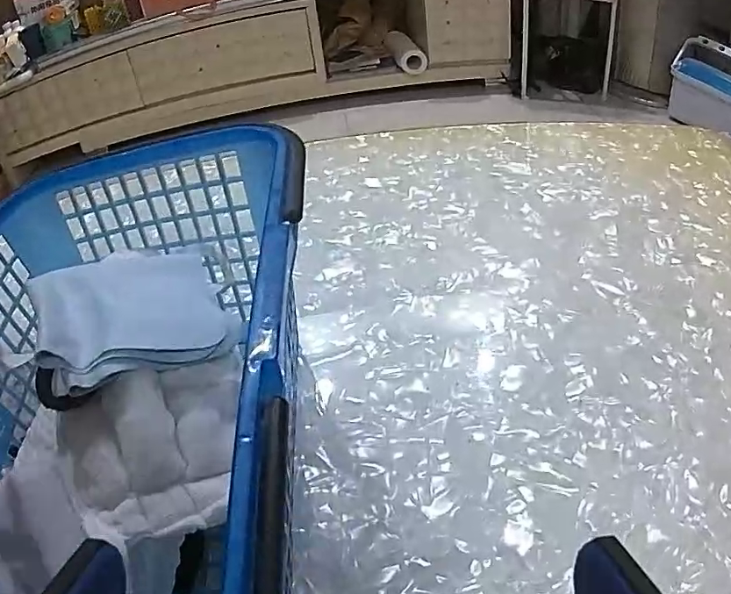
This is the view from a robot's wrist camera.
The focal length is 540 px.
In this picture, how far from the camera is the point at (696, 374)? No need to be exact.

approx. 278 millimeters

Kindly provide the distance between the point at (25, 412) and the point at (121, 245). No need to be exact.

approx. 106 millimeters

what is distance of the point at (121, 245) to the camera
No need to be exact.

approx. 282 millimeters

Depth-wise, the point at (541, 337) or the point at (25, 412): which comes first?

the point at (25, 412)

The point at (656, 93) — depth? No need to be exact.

approx. 1544 millimeters

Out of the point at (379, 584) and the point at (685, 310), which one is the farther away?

the point at (685, 310)

